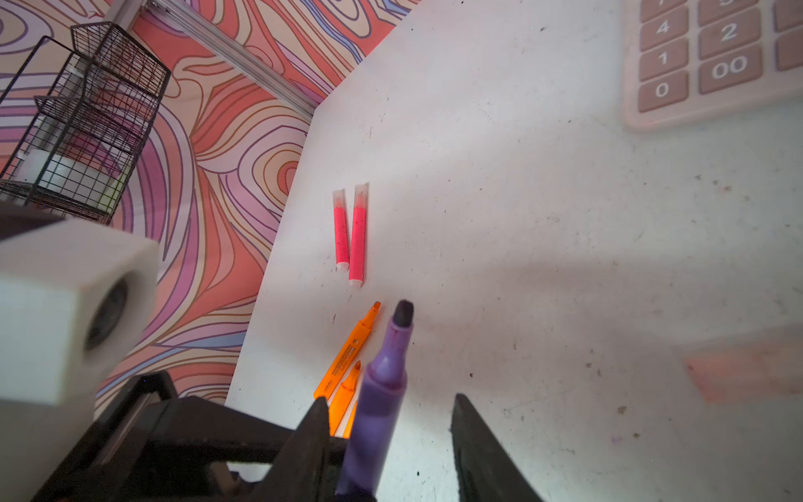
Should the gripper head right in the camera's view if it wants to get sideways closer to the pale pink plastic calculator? yes
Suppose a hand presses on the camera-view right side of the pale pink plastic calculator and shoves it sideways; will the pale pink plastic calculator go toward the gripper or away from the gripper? toward the gripper
